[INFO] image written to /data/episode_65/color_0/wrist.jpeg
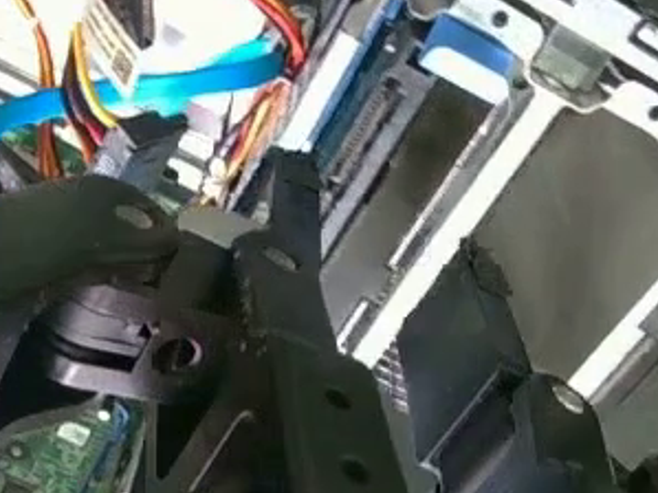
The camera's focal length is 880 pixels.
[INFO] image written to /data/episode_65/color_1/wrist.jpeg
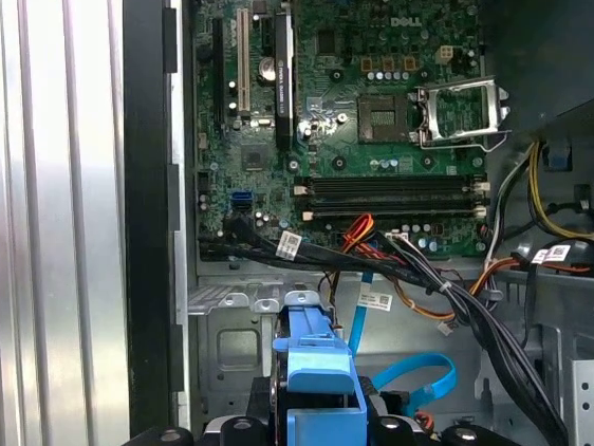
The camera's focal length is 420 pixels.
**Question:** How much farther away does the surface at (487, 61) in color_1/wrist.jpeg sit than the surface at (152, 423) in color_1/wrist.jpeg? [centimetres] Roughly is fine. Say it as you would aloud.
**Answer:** Eighteen centimetres

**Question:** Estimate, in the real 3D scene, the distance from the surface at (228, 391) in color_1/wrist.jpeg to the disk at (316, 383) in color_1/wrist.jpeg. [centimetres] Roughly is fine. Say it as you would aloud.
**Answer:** Twenty-seven centimetres

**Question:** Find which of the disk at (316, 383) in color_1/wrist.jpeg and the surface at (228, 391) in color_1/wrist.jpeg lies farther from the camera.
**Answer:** The surface at (228, 391) in color_1/wrist.jpeg

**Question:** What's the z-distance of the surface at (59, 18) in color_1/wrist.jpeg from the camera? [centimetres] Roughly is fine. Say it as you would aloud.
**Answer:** Thirty-seven centimetres

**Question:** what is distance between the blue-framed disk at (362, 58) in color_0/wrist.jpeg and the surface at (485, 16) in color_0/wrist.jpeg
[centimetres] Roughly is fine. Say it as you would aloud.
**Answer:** Three centimetres

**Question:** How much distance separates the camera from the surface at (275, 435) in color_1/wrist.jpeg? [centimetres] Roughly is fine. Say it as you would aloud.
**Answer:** Eleven centimetres

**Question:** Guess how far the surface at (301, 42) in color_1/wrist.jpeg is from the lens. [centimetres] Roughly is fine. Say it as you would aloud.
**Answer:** Thirty-six centimetres

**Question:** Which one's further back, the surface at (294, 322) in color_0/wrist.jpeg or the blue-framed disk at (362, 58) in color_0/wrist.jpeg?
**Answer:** The blue-framed disk at (362, 58) in color_0/wrist.jpeg

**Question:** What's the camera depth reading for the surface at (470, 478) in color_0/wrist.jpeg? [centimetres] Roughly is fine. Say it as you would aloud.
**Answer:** Twelve centimetres

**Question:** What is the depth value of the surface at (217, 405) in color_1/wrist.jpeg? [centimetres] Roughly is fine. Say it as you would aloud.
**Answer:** Thirty-five centimetres

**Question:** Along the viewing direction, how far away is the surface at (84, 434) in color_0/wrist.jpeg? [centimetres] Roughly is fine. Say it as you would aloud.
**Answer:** Forty centimetres

